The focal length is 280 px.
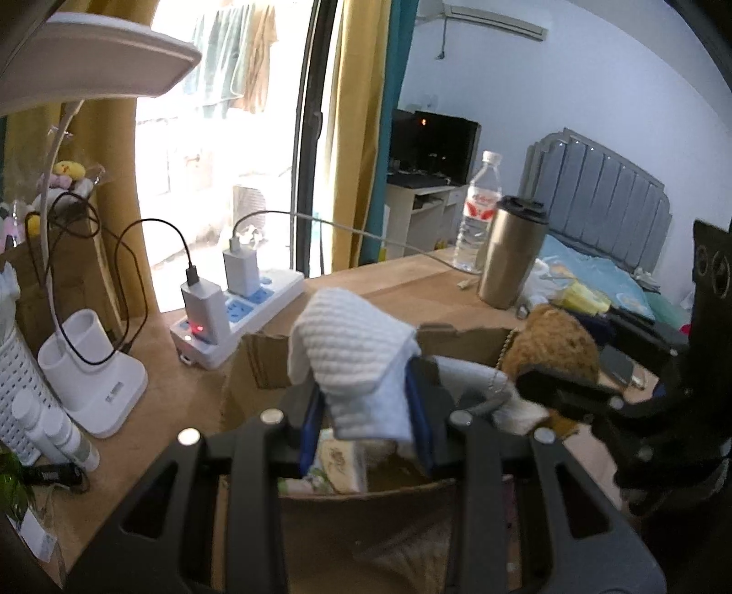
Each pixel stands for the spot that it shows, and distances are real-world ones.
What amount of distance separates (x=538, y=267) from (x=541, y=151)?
1.733m

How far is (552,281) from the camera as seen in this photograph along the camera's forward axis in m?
0.457

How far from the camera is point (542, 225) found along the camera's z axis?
325 millimetres

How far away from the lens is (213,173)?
1.450 metres

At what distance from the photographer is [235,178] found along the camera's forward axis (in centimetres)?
153.4

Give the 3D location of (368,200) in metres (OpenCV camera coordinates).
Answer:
(0.018, -0.362, 1.028)

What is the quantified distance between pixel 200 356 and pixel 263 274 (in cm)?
16.0

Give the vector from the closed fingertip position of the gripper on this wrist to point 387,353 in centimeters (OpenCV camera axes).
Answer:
(0.8, -1.5, -3.7)

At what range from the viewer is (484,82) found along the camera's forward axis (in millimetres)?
1474

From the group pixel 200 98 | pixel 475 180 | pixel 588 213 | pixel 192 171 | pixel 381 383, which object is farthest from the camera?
pixel 588 213

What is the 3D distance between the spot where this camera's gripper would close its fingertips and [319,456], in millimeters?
75

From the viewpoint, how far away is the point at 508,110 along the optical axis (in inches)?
59.97

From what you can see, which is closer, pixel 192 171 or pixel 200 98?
pixel 200 98

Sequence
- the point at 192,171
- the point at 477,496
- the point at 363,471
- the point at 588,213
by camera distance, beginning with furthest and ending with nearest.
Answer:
the point at 588,213
the point at 192,171
the point at 363,471
the point at 477,496

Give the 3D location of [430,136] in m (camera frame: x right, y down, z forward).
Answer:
(0.437, -1.049, 1.598)

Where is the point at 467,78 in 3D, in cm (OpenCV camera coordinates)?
(76.4, -160.7, 150.3)

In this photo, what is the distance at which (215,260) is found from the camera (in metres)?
1.897

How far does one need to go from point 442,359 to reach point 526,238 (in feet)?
0.749

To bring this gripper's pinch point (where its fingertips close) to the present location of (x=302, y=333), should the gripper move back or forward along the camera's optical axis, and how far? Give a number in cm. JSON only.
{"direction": "back", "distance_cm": 3.0}

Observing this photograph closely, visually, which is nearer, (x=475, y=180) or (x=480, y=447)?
(x=480, y=447)

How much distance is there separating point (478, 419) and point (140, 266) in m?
0.464

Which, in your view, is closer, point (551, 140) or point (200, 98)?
point (200, 98)

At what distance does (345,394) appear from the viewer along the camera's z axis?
86mm

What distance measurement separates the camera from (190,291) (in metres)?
0.227

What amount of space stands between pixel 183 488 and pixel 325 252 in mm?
1065

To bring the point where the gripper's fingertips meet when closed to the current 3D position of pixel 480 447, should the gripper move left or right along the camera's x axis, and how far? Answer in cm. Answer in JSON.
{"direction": "right", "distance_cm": 3.1}

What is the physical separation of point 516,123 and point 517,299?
1913 mm
